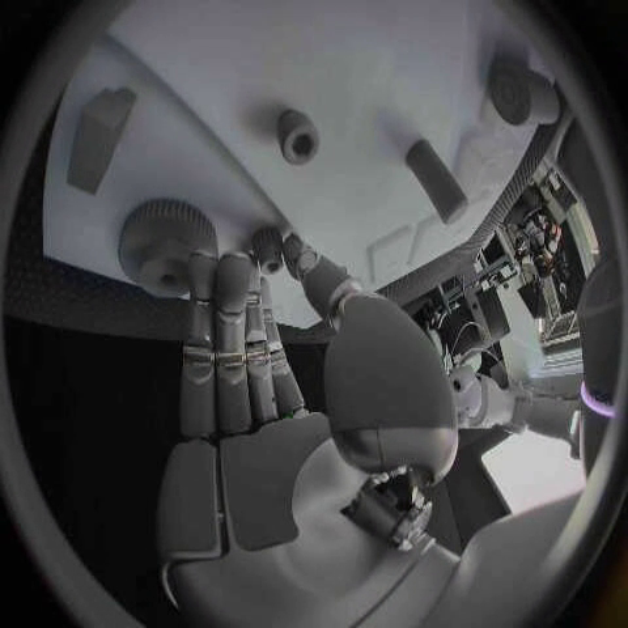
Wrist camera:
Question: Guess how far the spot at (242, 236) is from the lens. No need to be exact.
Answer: Roughly 11 centimeters.

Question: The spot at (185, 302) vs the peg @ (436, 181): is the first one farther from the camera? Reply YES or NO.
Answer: YES

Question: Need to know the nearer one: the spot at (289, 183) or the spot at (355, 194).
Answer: Pretty sure it's the spot at (289, 183).

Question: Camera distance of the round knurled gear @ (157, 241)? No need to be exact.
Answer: About 6 centimeters.

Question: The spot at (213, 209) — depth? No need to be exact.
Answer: 8 centimeters, roughly.

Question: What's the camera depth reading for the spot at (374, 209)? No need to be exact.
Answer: I'd say 11 centimeters.

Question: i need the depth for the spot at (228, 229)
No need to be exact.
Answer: About 10 centimeters from the camera.

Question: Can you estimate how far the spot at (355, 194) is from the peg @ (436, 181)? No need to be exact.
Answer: 5 centimeters or so.

